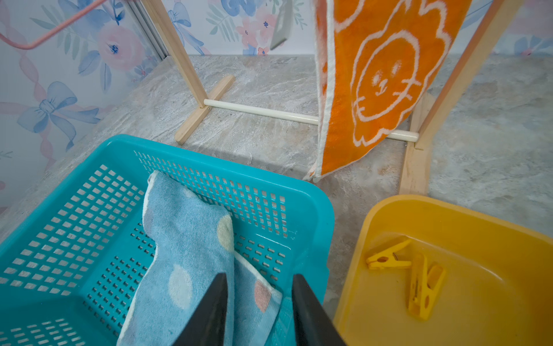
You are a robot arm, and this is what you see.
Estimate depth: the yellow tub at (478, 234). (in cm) 18.7 cm
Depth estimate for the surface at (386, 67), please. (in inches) 9.0 in
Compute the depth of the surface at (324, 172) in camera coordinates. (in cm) 26.4 cm
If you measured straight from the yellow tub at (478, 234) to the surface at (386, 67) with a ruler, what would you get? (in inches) 7.4 in
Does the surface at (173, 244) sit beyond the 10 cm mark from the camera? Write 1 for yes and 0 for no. 1
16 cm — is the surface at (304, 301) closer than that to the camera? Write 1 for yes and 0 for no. 1
